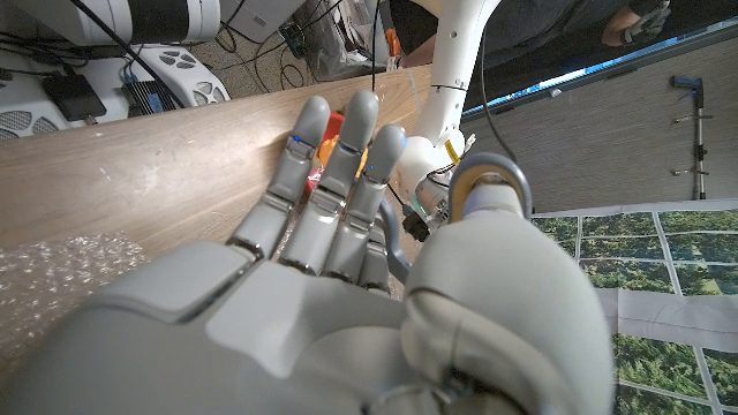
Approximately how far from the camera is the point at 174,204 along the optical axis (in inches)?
11.13

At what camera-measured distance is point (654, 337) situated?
0.552m

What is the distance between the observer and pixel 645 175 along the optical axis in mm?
1577

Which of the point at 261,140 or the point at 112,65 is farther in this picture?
the point at 112,65

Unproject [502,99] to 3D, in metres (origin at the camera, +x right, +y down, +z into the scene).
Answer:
(0.903, -0.758, 1.804)

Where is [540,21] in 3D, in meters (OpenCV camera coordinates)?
(0.857, -0.928, 1.321)

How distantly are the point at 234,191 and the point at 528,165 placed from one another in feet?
6.821

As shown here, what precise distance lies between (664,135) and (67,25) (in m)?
2.392

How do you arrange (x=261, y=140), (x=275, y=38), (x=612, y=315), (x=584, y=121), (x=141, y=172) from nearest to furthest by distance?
(x=141, y=172) < (x=261, y=140) < (x=612, y=315) < (x=275, y=38) < (x=584, y=121)

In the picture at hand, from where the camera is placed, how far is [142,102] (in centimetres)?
68.0

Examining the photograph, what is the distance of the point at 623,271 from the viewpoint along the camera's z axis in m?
0.724

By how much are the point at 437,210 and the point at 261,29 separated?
1298 millimetres

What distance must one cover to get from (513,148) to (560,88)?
42.5cm

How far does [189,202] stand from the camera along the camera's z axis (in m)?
0.294

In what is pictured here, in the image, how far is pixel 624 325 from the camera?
59.7 centimetres

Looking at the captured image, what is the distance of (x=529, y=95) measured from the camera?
5.635 ft

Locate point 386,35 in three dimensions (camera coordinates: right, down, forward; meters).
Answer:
(0.093, -1.189, 1.822)

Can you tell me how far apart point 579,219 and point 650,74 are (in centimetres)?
110.5

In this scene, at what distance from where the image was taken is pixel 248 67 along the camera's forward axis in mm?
1242

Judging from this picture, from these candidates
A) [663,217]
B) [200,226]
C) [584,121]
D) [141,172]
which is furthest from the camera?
[584,121]

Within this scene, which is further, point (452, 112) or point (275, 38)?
point (275, 38)

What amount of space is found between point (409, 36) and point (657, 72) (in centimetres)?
145.5

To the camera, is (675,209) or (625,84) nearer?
(675,209)
